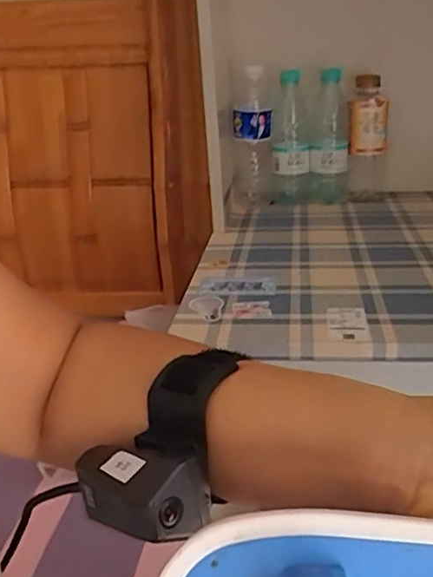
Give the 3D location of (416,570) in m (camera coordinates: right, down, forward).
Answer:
(0.067, 0.095, 0.191)

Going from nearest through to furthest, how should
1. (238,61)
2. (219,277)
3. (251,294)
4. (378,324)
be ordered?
(378,324) → (251,294) → (219,277) → (238,61)

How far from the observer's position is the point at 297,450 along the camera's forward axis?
9.22 inches

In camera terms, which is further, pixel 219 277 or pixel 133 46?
pixel 133 46

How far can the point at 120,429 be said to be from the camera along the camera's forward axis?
0.933ft

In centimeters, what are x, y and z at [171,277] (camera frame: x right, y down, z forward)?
(-7.8, -2.0, 102.4)

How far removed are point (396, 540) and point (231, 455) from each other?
0.273ft

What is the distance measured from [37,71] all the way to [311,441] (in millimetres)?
954

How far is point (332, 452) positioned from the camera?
0.225 meters

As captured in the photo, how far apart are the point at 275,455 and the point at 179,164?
80.0cm

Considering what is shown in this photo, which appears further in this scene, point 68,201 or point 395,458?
point 68,201

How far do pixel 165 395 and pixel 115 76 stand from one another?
82.5 centimetres

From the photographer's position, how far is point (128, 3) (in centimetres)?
94.3

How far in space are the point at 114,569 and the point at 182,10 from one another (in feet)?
2.524

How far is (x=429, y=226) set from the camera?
848 millimetres

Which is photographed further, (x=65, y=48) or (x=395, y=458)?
(x=65, y=48)

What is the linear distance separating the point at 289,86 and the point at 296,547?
2.739ft

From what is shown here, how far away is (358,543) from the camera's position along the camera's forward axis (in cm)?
19.1

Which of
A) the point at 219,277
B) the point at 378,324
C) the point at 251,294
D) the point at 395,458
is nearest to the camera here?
the point at 395,458

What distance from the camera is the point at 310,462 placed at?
23.1 centimetres

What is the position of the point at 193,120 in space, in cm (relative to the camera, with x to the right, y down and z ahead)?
(-3.6, -27.3, 95.2)

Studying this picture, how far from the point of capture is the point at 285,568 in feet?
0.636

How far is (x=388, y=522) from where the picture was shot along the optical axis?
0.192 m
